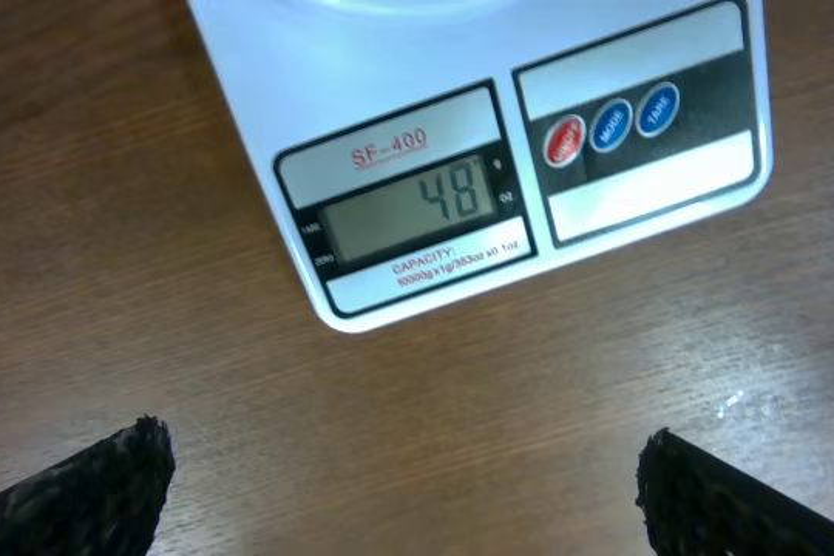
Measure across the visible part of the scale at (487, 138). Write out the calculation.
Physical span ≈ 16.0 cm
Edges: (254, 166), (771, 166)
Span in pixels = 771 - 254 = 517 px
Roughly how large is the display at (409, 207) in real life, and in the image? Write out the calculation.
Physical span ≈ 5.1 cm
Edges: (330, 234), (487, 182)
Span in pixels = sqrt((487 - 330)^2 + (234 - 182)^2) = 165 px
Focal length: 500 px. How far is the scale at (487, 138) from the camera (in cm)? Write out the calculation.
Distance from the camera = focal length * physical span / span in pixels = 500 * 16.0 / 517 = 15.5 cm
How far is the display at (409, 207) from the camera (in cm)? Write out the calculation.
Distance from the camera = focal length * physical span / span in pixels = 500 * 5.1 / 165 = 15.5 cm
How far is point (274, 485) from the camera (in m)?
0.193
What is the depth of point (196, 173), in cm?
16.9
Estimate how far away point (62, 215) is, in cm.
17.1
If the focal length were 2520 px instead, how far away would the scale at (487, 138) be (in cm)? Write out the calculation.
Distance from the camera = focal length * physical span / span in pixels = 2520 * 16.0 / 517 = 78.0 cm
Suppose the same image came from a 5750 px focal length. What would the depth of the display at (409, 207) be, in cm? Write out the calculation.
Distance from the camera = focal length * physical span / span in pixels = 5750 * 5.1 / 165 = 177.7 cm
